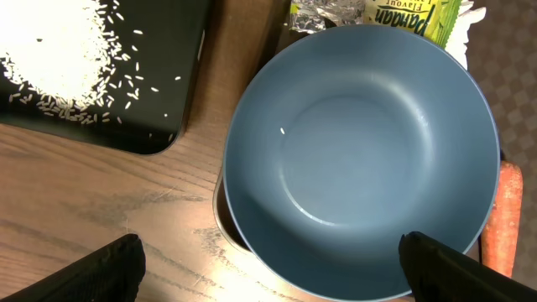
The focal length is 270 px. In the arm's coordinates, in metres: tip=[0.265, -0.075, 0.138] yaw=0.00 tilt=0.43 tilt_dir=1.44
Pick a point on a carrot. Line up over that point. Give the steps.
Carrot: at (500, 231)
Spot straight below the gripper: (259, 186)
Gap right in the picture ≈ 0.206 m
Gap up in the picture ≈ -0.039 m
Picture right, in the arm's axes = (cos(yaw), sin(yaw)) = (cos(0.00), sin(0.00)) = (1.000, 0.000)
Picture up, in the arm's axes = (-sin(yaw), cos(yaw)) = (0.000, 1.000)
Move = gap right × picture right + gap up × picture up = 0.206 × (1.000, 0.000) + (-0.039) × (0.000, 1.000) = (0.206, -0.039) m
New position = tip + move = (0.265, -0.075) + (0.206, -0.039) = (0.471, -0.114) m
Length of the move = √(0.206² + (-0.039)²) = 0.210 m
Lined up before moving (within 0.02 m)? 0.210 ≥ 0.02, so no
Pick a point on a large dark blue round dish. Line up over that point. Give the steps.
Large dark blue round dish: at (362, 155)
Spot straight below the gripper: (259, 186)
Gap right in the picture ≈ 0.092 m
Gap up in the picture ≈ 0.025 m
Picture right, in the arm's axes = (cos(yaw), sin(yaw)) = (cos(0.00), sin(0.00)) = (1.000, 0.000)
Picture up, in the arm's axes = (-sin(yaw), cos(yaw)) = (0.000, 1.000)
Move = gap right × picture right + gap up × picture up = 0.092 × (1.000, 0.000) + 0.025 × (0.000, 1.000) = (0.092, 0.025) m
New position = tip + move = (0.265, -0.075) + (0.092, 0.025) = (0.357, -0.050) m
Length of the move = √(0.092² + 0.025²) = 0.095 m
Lined up before moving (within 0.02 m)? 0.095 ≥ 0.02, so no
